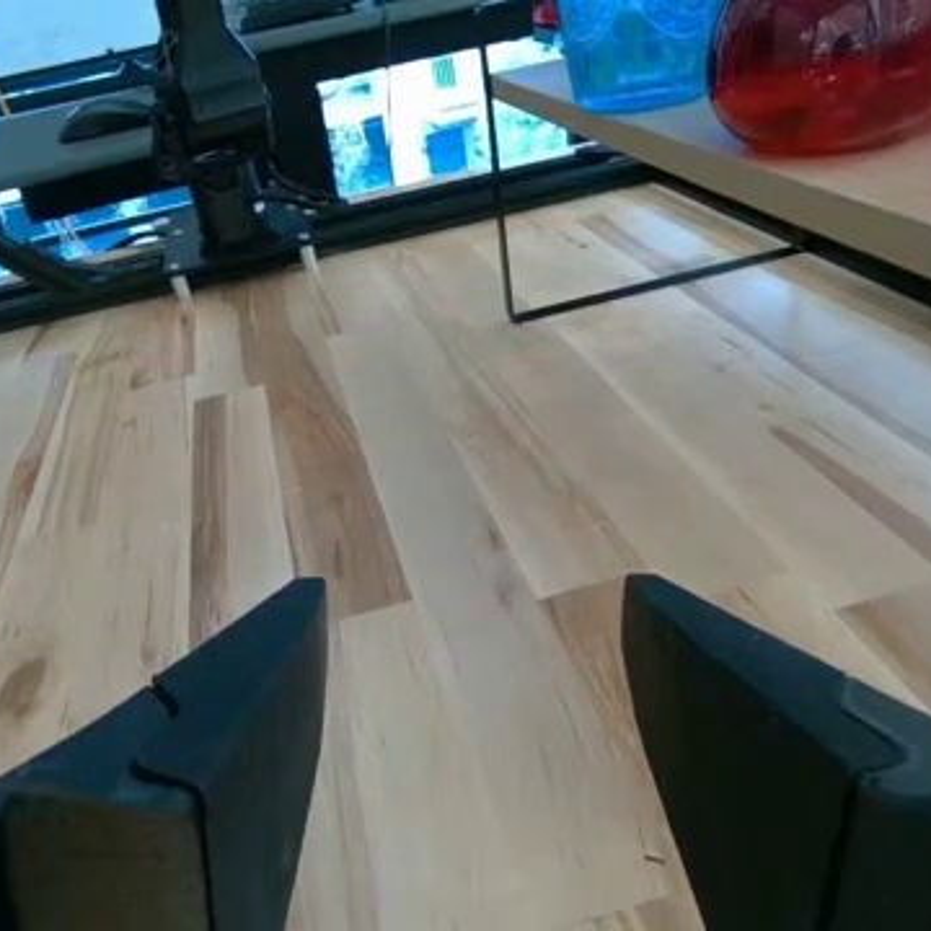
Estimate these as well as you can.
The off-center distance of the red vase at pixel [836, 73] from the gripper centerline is 100 mm right.
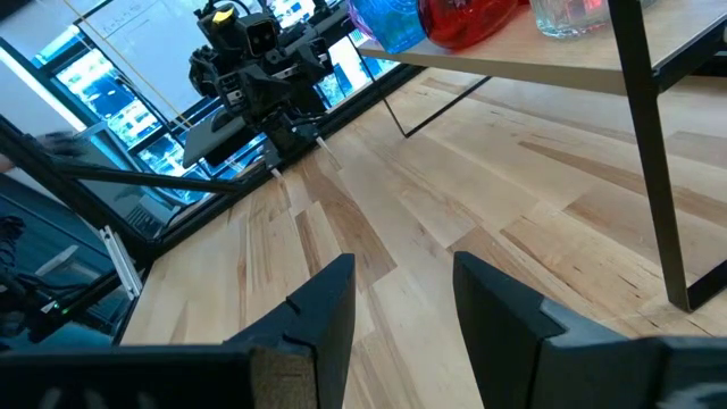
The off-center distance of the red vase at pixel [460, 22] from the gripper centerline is 47 mm right.
